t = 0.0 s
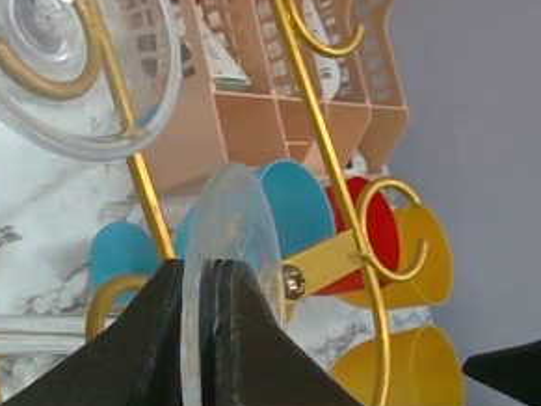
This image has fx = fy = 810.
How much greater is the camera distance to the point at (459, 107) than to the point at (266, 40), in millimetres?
roughly 287 millimeters
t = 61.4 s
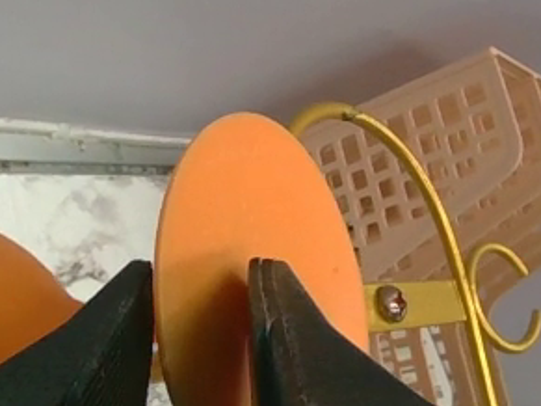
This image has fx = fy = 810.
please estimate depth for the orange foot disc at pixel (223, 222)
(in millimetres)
roughly 149 millimeters
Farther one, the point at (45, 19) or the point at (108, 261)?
the point at (108, 261)
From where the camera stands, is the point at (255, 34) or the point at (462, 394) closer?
the point at (255, 34)
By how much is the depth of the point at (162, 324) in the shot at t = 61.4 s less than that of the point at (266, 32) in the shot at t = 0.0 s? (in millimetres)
575 millimeters
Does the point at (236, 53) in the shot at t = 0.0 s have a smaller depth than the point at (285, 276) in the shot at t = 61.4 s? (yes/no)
no
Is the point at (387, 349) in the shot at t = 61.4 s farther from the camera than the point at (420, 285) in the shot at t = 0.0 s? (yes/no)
yes
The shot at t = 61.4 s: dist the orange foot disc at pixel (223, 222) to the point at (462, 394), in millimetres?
roughly 702 millimeters
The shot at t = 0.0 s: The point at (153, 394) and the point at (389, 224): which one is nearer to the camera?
the point at (153, 394)
